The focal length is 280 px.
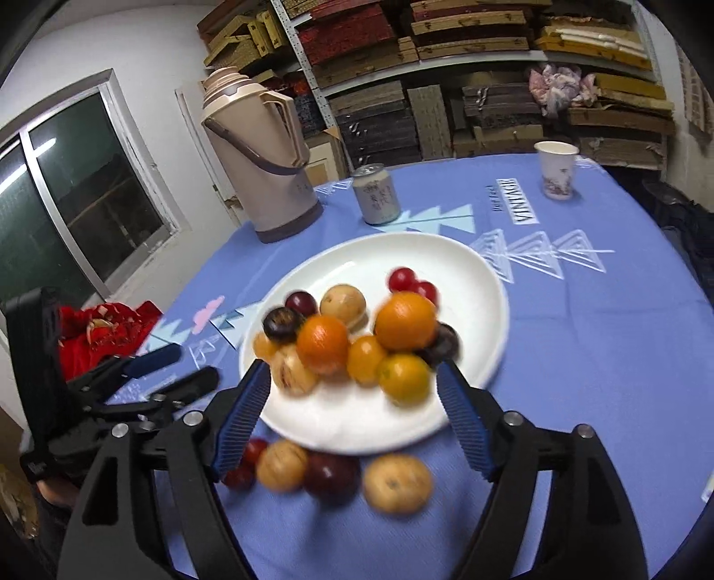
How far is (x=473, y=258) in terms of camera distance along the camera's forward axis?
0.831ft

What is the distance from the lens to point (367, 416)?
200 millimetres

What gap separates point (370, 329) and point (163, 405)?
199mm

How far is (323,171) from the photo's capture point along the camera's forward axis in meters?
1.368

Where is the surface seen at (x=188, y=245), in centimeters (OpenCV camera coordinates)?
(-90.3, -26.8, 130.1)

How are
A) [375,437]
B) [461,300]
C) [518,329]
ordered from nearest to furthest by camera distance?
1. [375,437]
2. [518,329]
3. [461,300]

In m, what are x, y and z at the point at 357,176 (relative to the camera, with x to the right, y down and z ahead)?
(0.007, -0.184, 0.403)

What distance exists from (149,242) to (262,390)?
1531mm

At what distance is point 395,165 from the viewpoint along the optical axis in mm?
1354

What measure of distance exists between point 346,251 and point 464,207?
210 millimetres

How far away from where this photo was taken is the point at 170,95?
0.990 metres

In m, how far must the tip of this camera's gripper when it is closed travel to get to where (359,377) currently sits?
0.082

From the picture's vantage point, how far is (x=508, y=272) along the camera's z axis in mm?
267

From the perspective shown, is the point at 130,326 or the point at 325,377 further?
the point at 130,326

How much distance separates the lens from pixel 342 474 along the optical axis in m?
0.149

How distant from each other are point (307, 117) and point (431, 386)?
1.587 meters

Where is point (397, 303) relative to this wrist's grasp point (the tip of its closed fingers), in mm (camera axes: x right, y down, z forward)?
(31, -30, 62)

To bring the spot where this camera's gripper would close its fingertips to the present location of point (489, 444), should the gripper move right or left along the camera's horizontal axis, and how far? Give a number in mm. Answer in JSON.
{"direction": "right", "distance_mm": 39}

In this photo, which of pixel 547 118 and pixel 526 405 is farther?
pixel 547 118

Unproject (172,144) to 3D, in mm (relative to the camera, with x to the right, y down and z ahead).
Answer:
(-996, -824, 1098)

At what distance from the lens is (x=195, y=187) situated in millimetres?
1290

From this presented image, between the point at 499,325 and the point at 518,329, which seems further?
the point at 518,329

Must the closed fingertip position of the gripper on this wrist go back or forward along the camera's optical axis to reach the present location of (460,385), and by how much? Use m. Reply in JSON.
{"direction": "back", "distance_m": 0.036}

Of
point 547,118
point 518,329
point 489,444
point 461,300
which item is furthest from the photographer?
point 547,118

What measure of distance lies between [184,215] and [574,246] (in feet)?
5.279

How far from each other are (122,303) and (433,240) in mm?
1364

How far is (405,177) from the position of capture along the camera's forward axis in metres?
0.562
